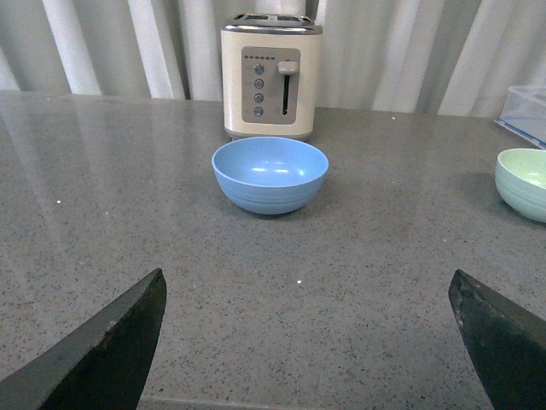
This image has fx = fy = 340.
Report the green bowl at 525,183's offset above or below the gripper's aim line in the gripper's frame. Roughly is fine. 4 inches down.
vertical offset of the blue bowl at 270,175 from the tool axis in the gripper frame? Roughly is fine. 5 inches down.
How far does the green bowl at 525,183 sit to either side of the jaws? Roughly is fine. 11 inches to the right.
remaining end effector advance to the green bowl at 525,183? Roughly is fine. Around 10 inches.
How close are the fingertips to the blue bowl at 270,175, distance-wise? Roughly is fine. Around 14 inches.
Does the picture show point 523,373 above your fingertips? No.
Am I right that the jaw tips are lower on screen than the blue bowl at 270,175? Yes.
